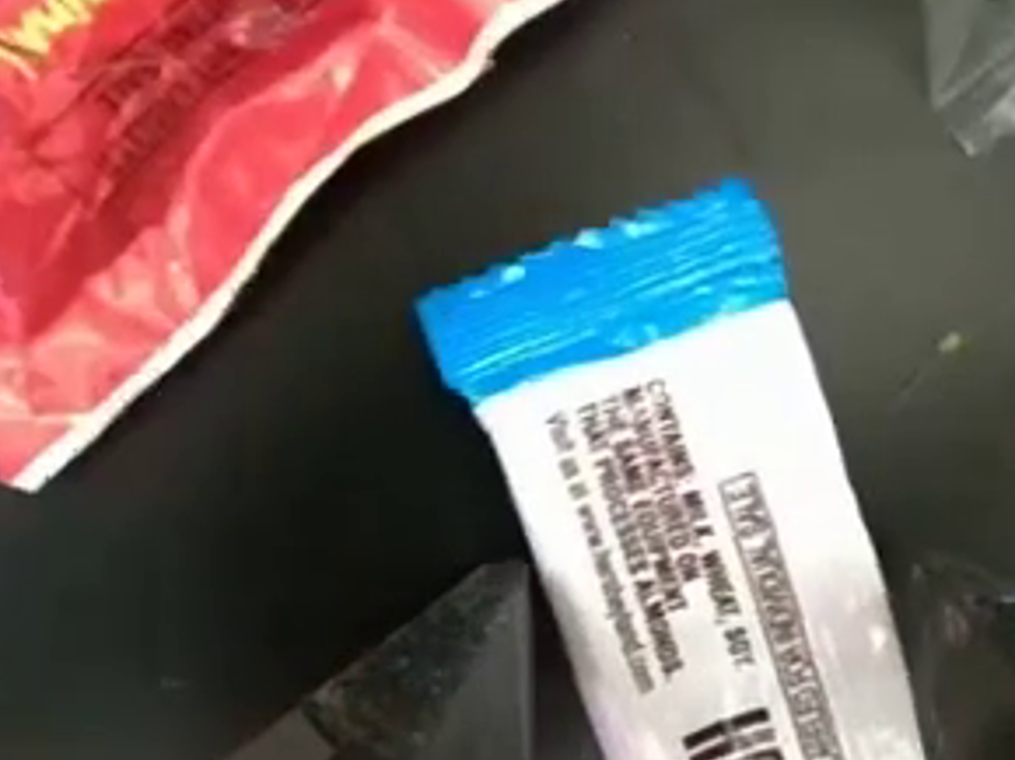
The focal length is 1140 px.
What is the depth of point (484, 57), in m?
0.097
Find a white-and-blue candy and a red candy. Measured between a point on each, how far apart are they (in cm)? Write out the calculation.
White-and-blue candy: at (698, 558), depth ~ 10.4 cm
Red candy: at (19, 54), depth ~ 9.2 cm
Difference across the image ~ 7.0 cm
Depth difference = 10.4 - 9.2 = 1.2 cm
Straight-line distance = sqrt(difference across the image**2 + depth difference**2) = sqrt(7.0**2 + 1.2**2) = 7.1 cm
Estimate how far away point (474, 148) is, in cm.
10.8
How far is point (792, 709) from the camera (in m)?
0.106
